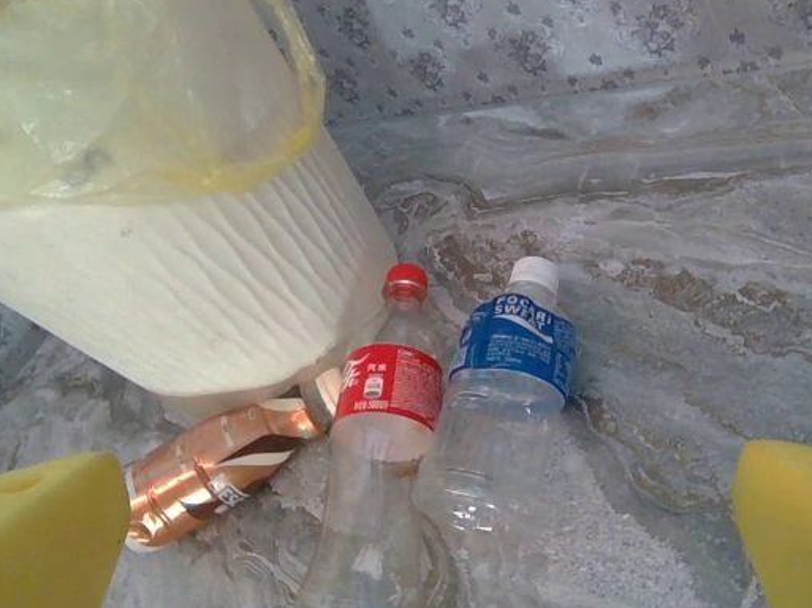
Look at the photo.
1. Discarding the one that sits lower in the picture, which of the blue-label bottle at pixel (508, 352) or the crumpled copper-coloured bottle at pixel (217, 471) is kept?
The blue-label bottle
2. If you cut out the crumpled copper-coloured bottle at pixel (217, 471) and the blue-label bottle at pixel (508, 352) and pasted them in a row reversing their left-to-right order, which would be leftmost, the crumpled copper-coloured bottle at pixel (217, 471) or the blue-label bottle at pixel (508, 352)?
The blue-label bottle
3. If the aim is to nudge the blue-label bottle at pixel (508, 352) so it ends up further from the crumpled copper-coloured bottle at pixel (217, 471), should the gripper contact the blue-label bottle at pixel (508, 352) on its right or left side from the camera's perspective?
Left
